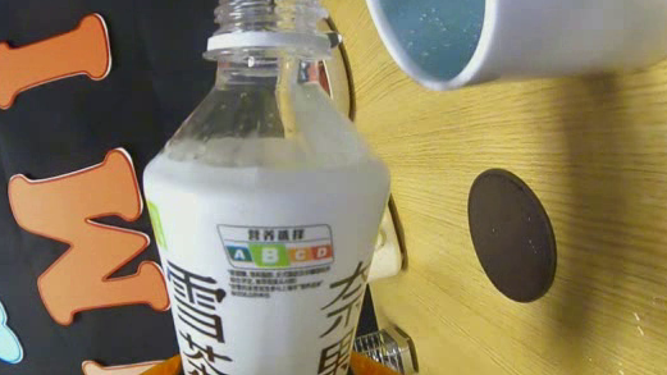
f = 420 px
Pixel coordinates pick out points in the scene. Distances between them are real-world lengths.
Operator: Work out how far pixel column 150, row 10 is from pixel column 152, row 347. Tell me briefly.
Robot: Close to 768 mm.
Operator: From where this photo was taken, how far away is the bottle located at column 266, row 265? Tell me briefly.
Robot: Estimated at 80 mm.
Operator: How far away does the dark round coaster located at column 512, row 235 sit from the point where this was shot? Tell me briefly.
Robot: Around 266 mm.
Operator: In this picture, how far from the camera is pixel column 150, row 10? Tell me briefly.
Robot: Roughly 675 mm from the viewpoint.
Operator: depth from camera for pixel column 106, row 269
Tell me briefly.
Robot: Looks like 702 mm.
